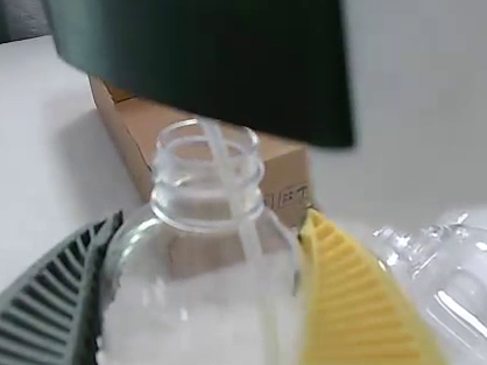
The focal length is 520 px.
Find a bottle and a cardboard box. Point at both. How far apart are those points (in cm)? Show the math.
Bottle: pixel (189, 316), depth ≈ 10.3 cm
Cardboard box: pixel (289, 168), depth ≈ 24.4 cm
Difference in the image plane ≈ 5.3 cm
Depth difference = 24.4 − 10.3 = 14.1 cm
Straight-line distance = √(difference in the image plane² + depth difference²) = √(5.3² + 14.1²) = 15.1 cm
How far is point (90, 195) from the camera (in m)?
0.296
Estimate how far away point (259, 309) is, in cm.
10.4
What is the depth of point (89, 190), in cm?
29.9
